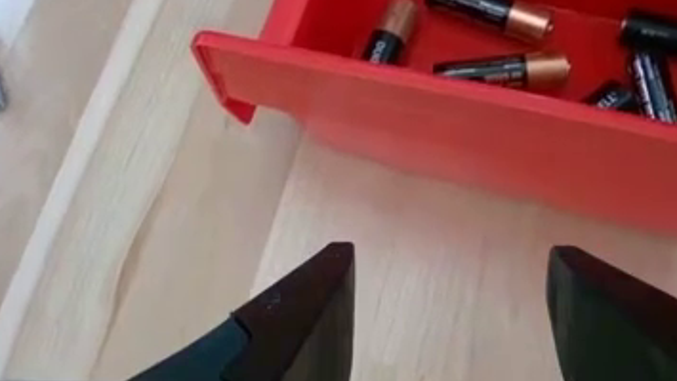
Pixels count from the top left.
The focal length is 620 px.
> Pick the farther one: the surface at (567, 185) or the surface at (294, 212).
the surface at (294, 212)
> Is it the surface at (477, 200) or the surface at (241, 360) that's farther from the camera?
the surface at (477, 200)
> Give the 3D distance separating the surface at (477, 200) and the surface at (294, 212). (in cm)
6.8cm
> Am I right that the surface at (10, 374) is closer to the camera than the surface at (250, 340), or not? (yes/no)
no
